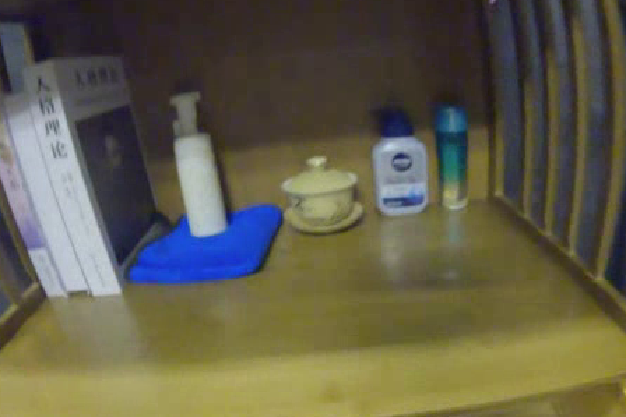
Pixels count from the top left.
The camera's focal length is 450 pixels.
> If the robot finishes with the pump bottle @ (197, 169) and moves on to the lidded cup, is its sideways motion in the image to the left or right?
Right.
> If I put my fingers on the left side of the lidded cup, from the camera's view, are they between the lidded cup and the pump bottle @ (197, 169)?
Yes.
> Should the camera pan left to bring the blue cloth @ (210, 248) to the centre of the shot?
Yes.
